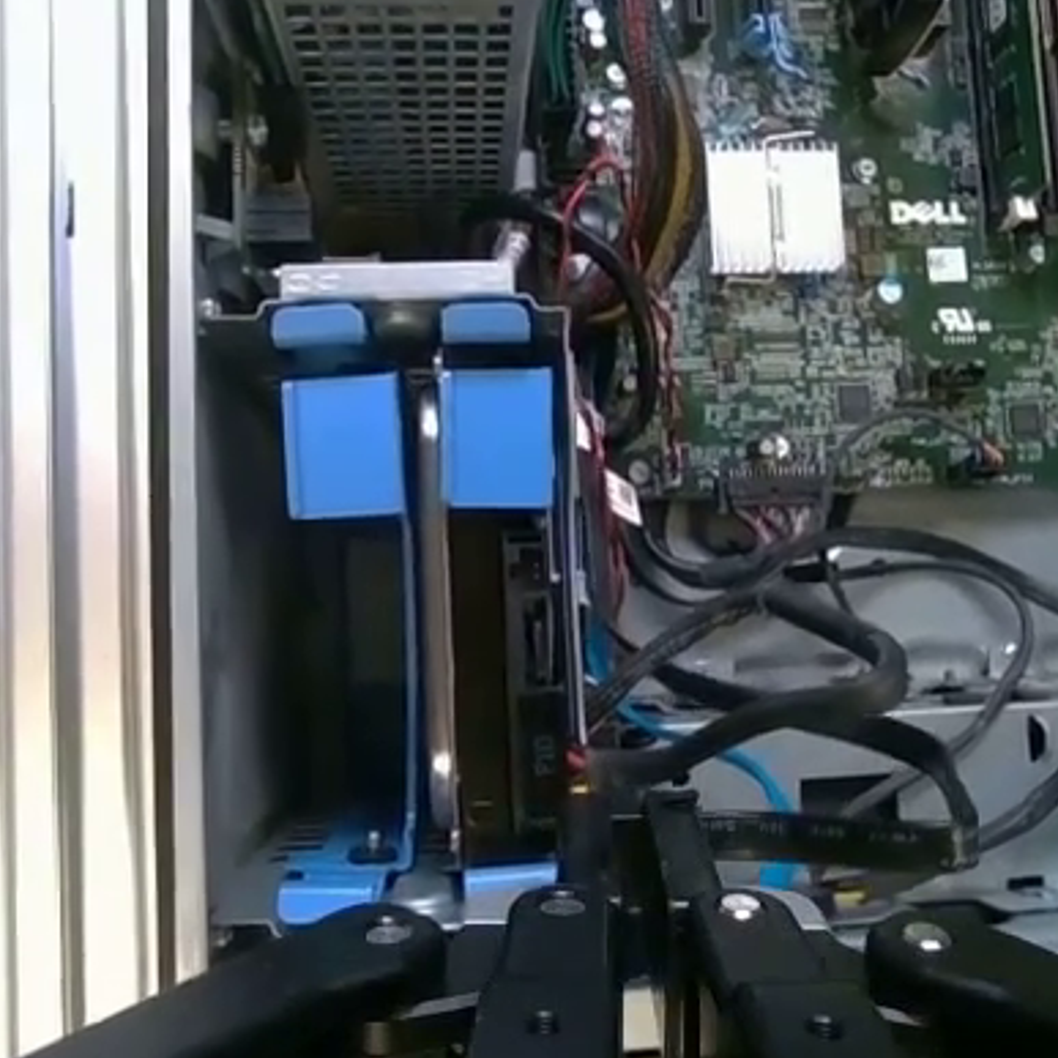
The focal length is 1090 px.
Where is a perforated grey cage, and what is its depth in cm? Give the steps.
Pixel: (411, 80)
Opposite edges: (308, 110), (524, 107)
Span in the image = √((524 − 308)² + (110 − 107)²) = 216 px
Actual span ≈ 5.0 cm
Distance from the camera = focal length × actual span ÷ span in the image = 1090 × 5.0 ÷ 216 = 25.2 cm
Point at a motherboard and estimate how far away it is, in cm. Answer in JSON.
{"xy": [1029, 209], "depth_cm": 34.3}
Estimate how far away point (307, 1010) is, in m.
0.09
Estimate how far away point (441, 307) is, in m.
0.21
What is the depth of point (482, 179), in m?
0.29
